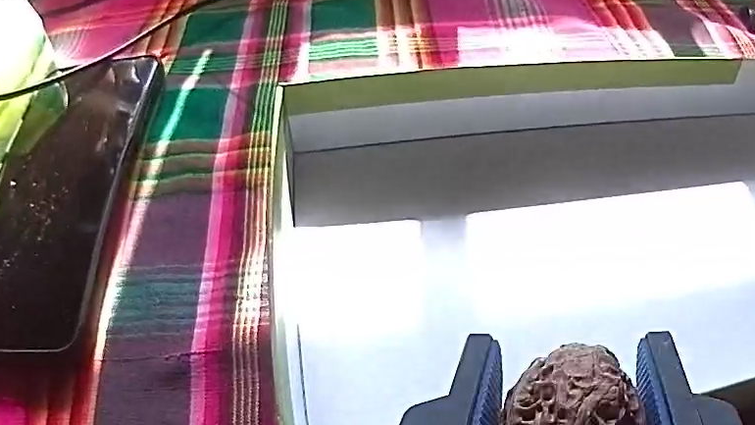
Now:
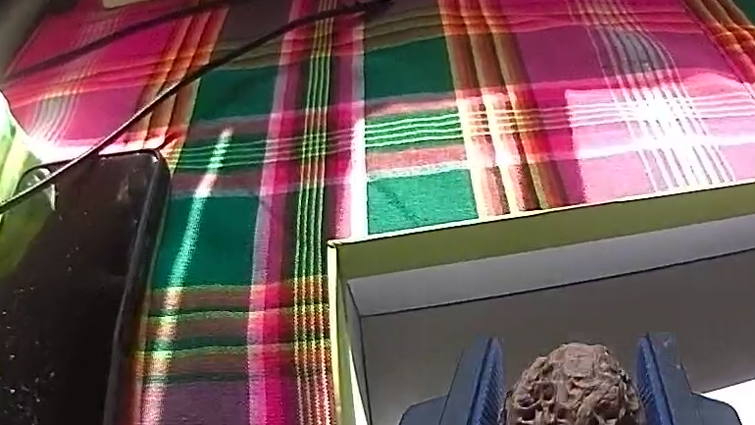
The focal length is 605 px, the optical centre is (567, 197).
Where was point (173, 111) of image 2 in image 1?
[166, 38]
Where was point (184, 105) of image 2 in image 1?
[175, 34]
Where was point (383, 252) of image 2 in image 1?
[314, 95]
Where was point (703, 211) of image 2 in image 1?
[534, 82]
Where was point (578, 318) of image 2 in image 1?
[445, 157]
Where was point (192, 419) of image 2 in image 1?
[167, 219]
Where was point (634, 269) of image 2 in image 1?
[489, 129]
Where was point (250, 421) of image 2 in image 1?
[209, 217]
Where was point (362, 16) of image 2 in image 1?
out of view
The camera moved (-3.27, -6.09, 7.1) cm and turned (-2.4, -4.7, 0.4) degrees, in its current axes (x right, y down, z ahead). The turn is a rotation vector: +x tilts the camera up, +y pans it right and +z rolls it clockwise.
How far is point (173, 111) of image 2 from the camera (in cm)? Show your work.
In image 1: (166, 38)
Lens distortion: too large to triangulate
Depth ≈ 21.2 cm
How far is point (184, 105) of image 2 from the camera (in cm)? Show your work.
In image 1: (175, 34)
Lens distortion: too large to triangulate
Depth ≈ 21.5 cm
